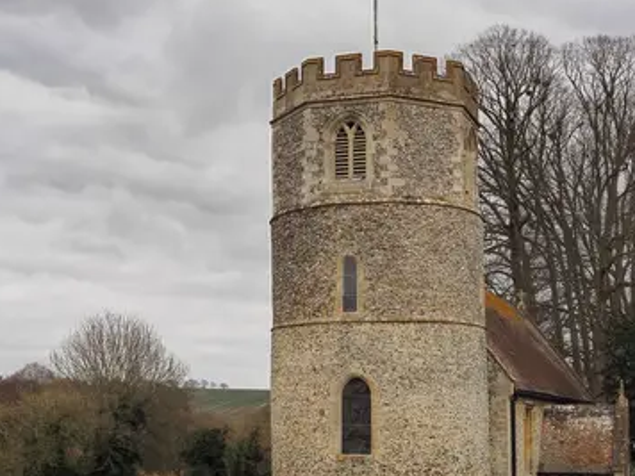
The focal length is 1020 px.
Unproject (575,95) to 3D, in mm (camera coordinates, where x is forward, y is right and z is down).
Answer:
(36909, 9227, -5095)

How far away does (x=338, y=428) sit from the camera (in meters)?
20.2

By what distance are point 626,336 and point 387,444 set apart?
1127cm

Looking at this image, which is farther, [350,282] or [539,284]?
[539,284]

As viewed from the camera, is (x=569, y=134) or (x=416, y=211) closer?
(x=416, y=211)

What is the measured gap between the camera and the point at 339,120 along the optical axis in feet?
69.4

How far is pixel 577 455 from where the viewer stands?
23.9 m

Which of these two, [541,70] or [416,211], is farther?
[541,70]

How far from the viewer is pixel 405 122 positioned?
21006mm

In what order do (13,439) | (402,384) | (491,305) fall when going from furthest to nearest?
(13,439)
(491,305)
(402,384)

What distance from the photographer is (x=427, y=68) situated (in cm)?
2141

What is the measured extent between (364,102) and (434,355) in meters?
5.33

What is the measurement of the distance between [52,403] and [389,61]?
19.6 m

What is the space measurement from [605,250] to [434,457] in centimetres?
1688

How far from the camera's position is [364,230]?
67.7 ft

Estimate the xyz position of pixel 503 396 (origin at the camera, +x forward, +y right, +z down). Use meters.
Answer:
(22.21, 4.08, 3.47)

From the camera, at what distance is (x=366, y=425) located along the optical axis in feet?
65.8

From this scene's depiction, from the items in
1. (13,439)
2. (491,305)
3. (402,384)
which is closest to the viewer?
(402,384)

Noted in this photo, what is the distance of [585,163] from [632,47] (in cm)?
433

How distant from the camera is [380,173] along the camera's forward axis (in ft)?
68.2

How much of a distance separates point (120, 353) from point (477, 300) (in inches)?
1444

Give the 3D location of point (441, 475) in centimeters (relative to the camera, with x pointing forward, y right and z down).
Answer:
(1992, 245, 467)

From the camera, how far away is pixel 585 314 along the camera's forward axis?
34862 mm
